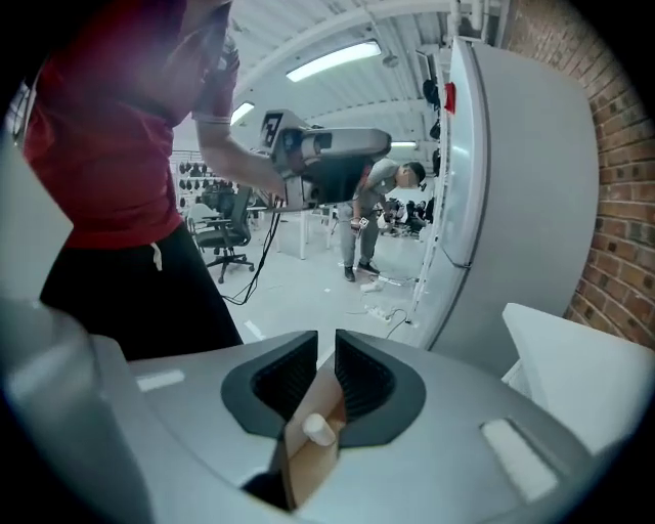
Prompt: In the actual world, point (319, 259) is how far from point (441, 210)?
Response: I get 166.6 cm.

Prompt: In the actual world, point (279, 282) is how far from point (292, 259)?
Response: I get 62.9 cm.

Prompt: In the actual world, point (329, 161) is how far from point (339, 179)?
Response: I get 2.8 cm.

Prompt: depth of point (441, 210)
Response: I'd say 82.1 cm.

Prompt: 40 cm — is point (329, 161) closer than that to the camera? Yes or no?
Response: yes

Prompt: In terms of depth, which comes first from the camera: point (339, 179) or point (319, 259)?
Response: Point (339, 179) is in front.

